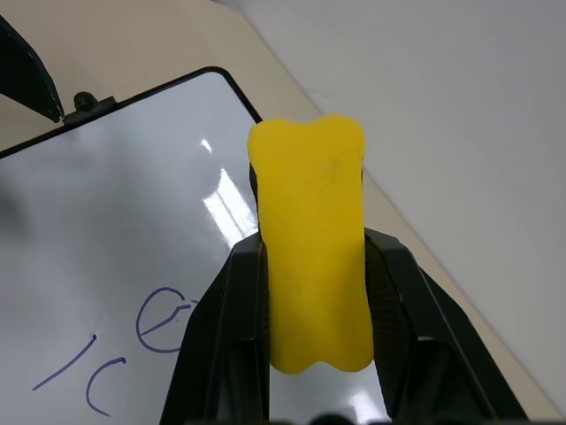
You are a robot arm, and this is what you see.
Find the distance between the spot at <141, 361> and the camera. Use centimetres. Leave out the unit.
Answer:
15.9
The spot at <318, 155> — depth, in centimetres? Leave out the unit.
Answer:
9.5
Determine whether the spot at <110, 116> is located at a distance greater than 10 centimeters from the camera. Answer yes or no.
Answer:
yes
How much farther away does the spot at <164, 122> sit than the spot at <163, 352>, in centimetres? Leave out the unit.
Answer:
4.6
